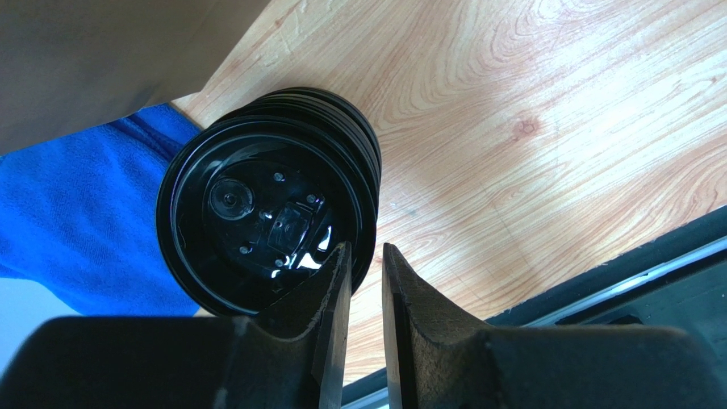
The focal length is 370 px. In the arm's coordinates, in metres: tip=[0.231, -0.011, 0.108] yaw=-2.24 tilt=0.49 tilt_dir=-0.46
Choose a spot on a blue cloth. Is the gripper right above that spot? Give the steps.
Blue cloth: at (82, 179)
Spot straight below the gripper: (368, 248)
Error right in the image ≈ -0.186 m
Error up in the image ≈ 0.001 m
Image right, in the arm's axes = (cos(yaw), sin(yaw)) = (cos(-2.24), sin(-2.24)) = (-0.620, -0.784)
Image up, in the arm's axes = (-sin(yaw), cos(yaw)) = (0.784, -0.620)
Move = error right × image right + error up × image up = -0.186 × (-0.620, -0.784) + 0.001 × (0.784, -0.620) = (0.116, 0.145) m
Goal = tip + move = (0.231, -0.011) + (0.116, 0.145) = (0.347, 0.134) m
Length of the move = √(0.116² + 0.145²) = 0.186 m
Lined up (within 0.02 m)? 0.186 ≥ 0.02, so no
